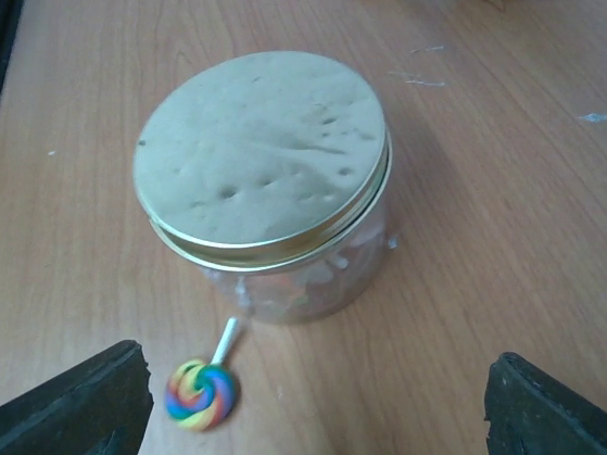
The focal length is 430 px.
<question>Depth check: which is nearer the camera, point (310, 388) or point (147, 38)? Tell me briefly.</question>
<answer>Point (310, 388), I think.</answer>
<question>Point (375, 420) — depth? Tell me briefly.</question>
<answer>About 0.148 metres.</answer>
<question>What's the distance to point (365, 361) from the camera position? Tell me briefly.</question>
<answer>0.159 metres.</answer>
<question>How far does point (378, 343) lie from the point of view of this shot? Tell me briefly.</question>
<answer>Approximately 0.162 metres.</answer>
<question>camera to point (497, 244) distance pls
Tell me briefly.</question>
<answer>Roughly 0.176 metres from the viewpoint.</answer>
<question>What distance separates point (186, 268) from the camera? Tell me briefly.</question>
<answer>Maybe 0.192 metres.</answer>
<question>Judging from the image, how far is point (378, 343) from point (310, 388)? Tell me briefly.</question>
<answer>Close to 0.030 metres.</answer>
